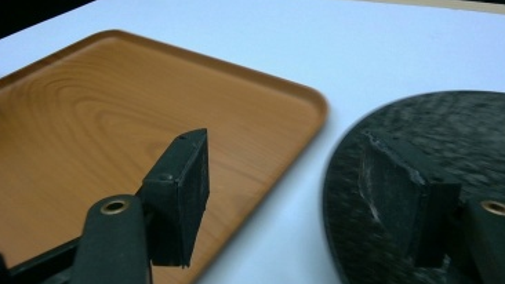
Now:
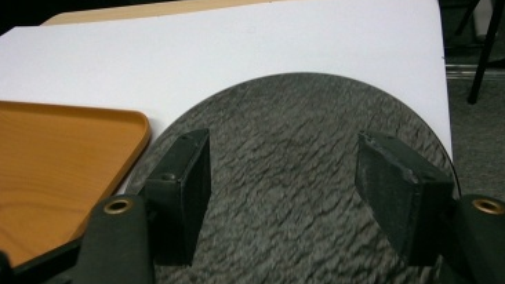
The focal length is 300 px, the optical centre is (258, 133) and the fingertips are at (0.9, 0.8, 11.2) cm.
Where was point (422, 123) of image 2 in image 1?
out of view
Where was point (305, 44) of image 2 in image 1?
out of view
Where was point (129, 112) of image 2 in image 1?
[303, 87]
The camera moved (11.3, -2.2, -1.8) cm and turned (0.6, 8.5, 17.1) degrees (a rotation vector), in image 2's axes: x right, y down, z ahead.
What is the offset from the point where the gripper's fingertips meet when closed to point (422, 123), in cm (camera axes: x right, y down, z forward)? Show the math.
In image 1: out of view, so can't triangulate
Depth by eye: about 18.9 cm
Right of the camera = (x - centre x) * depth / focal length = (422 - 258) * 18.9 / 300 = 10.3 cm
Down from the camera = (y - centre y) * depth / focal length = (123 - 133) * 18.9 / 300 = -0.6 cm
From the fingertips = (right, down, depth) - fingertips = (10.3, -0.6, 18.9) - (0.9, 0.8, 11.2) = (9.4, -1.4, 7.7) cm
Would the fingertips close on that exact spot? no
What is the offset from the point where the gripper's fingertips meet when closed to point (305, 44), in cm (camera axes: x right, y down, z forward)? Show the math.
In image 1: out of view, so can't triangulate
Depth by eye: about 32.3 cm
Right of the camera = (x - centre x) * depth / focal length = (305 - 258) * 32.3 / 300 = 5.1 cm
Down from the camera = (y - centre y) * depth / focal length = (44 - 133) * 32.3 / 300 = -9.6 cm
From the fingertips = (right, down, depth) - fingertips = (5.1, -9.6, 32.3) - (0.9, 0.8, 11.2) = (4.2, -10.4, 21.1) cm
Would the fingertips close on that exact spot? no
